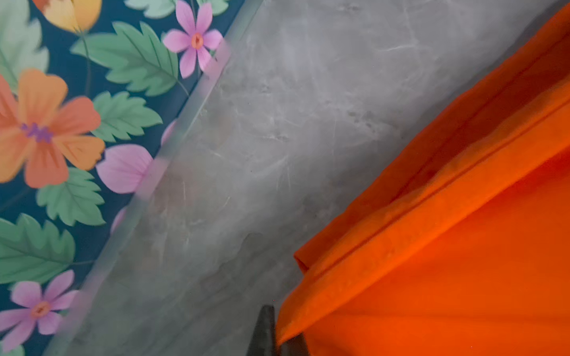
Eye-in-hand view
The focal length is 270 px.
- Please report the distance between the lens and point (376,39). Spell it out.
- eighteen centimetres
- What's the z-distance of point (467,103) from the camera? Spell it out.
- fifteen centimetres
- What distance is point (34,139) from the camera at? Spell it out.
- seventeen centimetres
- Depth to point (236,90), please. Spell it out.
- twenty-one centimetres
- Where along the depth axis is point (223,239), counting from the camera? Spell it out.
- eighteen centimetres
